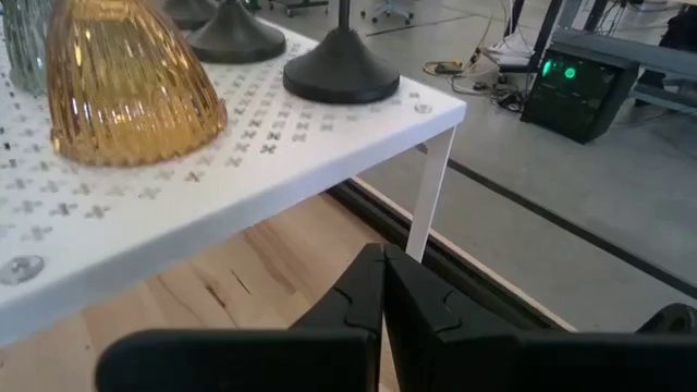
### From where the camera is, is the surface at column 344, row 298 the more distant one compared to the surface at column 581, row 322? Return a boolean.
False

### What distance is the surface at column 346, row 241 from the camera at? Measure in m. Just the number.
0.322

### How far away from the viewer does the surface at column 584, row 38 sit? Measure in m. Just the number.
2.213

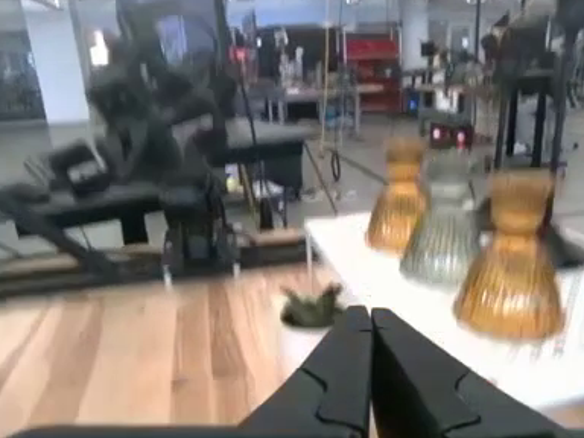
### From where the camera is, is the surface at column 169, row 306 the more distant one compared to the surface at column 286, row 155? Return a boolean.
False

### What distance is the surface at column 466, row 96 from the camera at? Measure in m. Just the number.
4.601

### How far away from the viewer does the surface at column 423, row 76 sit? Measure in m. Just the number.
4.772

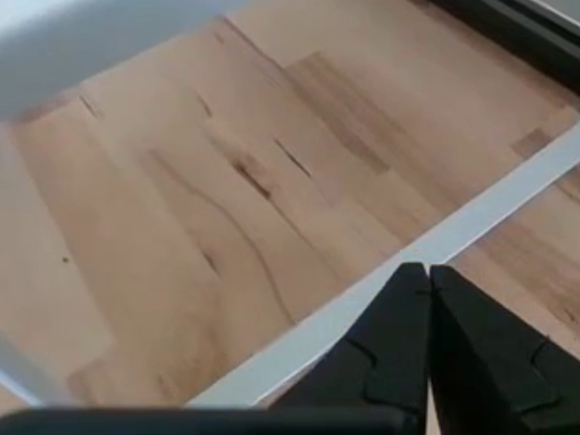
### From where the camera is, is the surface at column 401, row 395 the more distant one compared to the surface at column 281, row 13? Return a boolean.
False

### What distance is the surface at column 314, row 371 from the camera at? Measure in m. Just the number.
0.067

### How far away from the viewer does the surface at column 555, row 252 sit? Measure in m. Just the number.
0.221

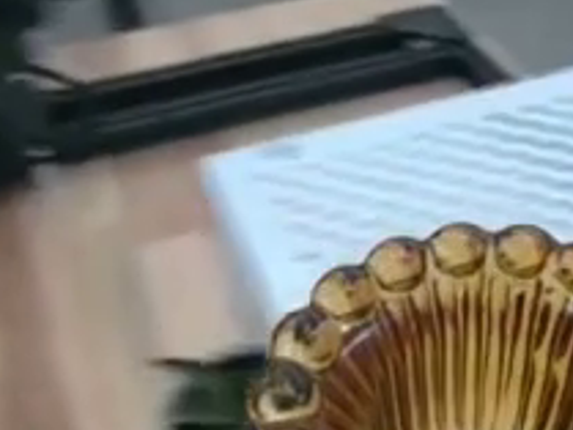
### From where the camera is, is the surface at column 182, row 335 the more distant one compared to the surface at column 420, row 176? Return a boolean.
True

### What distance is the surface at column 461, row 53 from the camera at? Measure in m. Just the number.
0.669

### How far away from the viewer does the surface at column 231, row 141 sit? Measure in m. Just the number.
0.629

